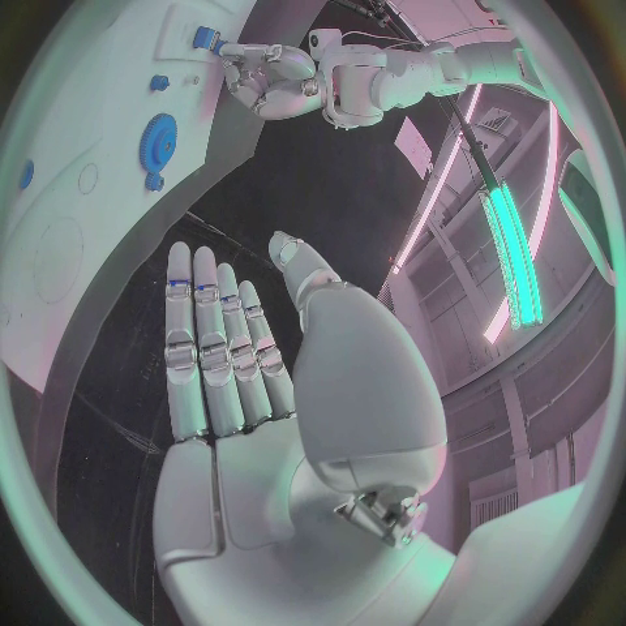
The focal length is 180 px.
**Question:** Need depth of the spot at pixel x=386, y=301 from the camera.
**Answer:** ~176.3 centimeters

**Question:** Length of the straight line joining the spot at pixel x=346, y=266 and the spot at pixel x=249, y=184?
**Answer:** ~67.5 centimeters

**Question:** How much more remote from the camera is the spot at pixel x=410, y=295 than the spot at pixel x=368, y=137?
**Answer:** ~152.0 centimeters

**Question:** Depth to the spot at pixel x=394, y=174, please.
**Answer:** ~89.6 centimeters

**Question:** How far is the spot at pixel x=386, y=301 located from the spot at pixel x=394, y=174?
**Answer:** ~109.7 centimeters

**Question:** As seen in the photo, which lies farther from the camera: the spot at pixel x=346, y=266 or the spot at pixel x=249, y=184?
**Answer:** The spot at pixel x=346, y=266

